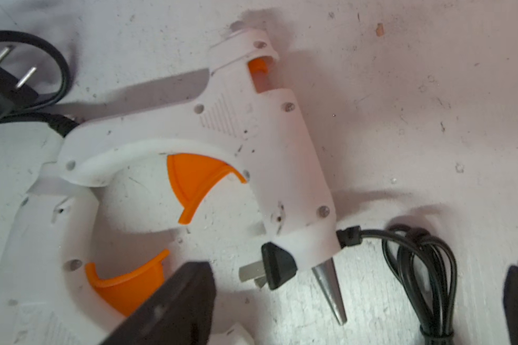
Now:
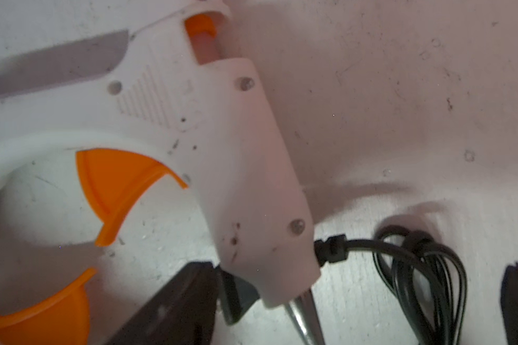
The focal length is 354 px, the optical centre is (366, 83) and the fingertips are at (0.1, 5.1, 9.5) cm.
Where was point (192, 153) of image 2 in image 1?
[251, 155]
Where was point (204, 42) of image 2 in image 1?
[260, 77]
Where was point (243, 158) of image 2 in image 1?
[286, 159]
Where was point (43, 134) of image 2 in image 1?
[149, 141]
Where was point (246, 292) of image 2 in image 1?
[285, 264]
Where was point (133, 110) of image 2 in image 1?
[211, 124]
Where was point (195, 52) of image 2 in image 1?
[254, 84]
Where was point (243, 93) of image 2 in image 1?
[287, 113]
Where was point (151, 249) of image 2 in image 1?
[210, 238]
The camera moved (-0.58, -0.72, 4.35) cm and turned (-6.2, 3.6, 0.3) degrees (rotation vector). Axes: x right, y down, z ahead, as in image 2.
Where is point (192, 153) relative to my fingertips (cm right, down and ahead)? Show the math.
Same point in image 1: (251, 155)
Lens distortion: small
Corrected for the turn = (251, 155) rotated by (6.2, -3.6, -0.3) degrees = (228, 118)
Parallax in x = 228 - 192 = 36 px
Pixels from centre = 228 - 366 = -138 px
Depth = (focal length * move right - pixels from centre * move ahead) / parallax = (354 * (-0.58) - (-138) * 4.35) / 36 = (-205.32 - (-600.3)) / 36 = 394.98 / 36 = 11.0 cm
Right of the camera ≈ -5.4 cm
Down from the camera ≈ 2.0 cm
Offset = (right, down, depth) - fingertips = (-5.4, 2.0, 11.0) - (0.1, 5.1, 9.5) = (-5.5, -3.1, 1.5) cm
Would the fingertips close on that exact spot? no
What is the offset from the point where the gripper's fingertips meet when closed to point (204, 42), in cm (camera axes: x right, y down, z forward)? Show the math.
Same point in image 1: (260, 77)
Lens distortion: small
Corrected for the turn = (260, 77) rotated by (6.2, -3.6, -0.3) degrees = (234, 39)
Parallax in x = 234 - 204 = 30 px
Pixels from centre = 234 - 366 = -132 px
Depth = (focal length * move right - pixels from centre * move ahead) / parallax = (354 * (-0.58) - (-132) * 4.35) / 30 = (-205.32 - (-574.2)) / 30 = 368.88 / 30 = 12.3 cm
Right of the camera = (x - centre x) * depth / focal length = (204 - 366) * 12.3 / 354 = -5.6 cm
Down from the camera = (y - centre y) * depth / focal length = (42 - 83) * 12.3 / 354 = -1.4 cm
Offset = (right, down, depth) - fingertips = (-5.6, -1.4, 12.3) - (0.1, 5.1, 9.5) = (-5.7, -6.5, 2.8) cm
Would the fingertips close on that exact spot? no
